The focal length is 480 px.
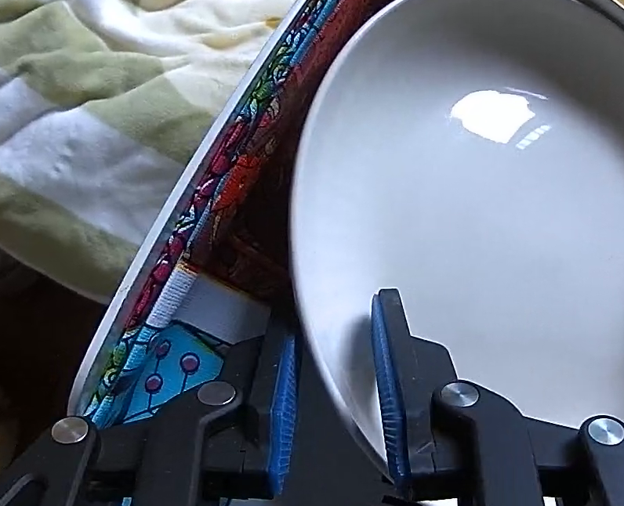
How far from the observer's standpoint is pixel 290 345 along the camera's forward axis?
0.101 metres

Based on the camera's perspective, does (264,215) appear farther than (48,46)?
No

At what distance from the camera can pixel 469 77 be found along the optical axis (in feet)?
0.498

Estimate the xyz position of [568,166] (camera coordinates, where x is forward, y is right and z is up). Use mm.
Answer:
(161, 96, 30)

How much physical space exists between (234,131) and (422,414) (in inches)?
2.91

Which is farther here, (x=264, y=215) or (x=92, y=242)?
(x=92, y=242)

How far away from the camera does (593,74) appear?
155 millimetres

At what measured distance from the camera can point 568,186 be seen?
16.0cm

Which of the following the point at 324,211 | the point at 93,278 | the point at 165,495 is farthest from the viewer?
the point at 93,278

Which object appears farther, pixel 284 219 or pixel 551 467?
pixel 284 219

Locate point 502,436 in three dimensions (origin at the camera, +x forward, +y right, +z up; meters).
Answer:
(0.068, 0.029, -0.030)

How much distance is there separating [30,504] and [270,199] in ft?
0.339

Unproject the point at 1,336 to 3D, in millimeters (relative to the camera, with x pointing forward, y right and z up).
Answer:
(760, -575, -175)

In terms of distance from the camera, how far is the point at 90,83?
1.041 feet

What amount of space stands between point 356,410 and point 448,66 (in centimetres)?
11.1

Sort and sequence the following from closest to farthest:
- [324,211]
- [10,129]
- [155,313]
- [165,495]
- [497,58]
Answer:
[165,495]
[155,313]
[324,211]
[497,58]
[10,129]

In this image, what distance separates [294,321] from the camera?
0.109 m

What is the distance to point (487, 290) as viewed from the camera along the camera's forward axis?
0.491 feet

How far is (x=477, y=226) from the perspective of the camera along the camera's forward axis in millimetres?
152

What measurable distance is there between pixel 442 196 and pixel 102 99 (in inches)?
10.81

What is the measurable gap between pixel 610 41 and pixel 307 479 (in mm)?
190

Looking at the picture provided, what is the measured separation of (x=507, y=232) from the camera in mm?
154

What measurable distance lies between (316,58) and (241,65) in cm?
24.9
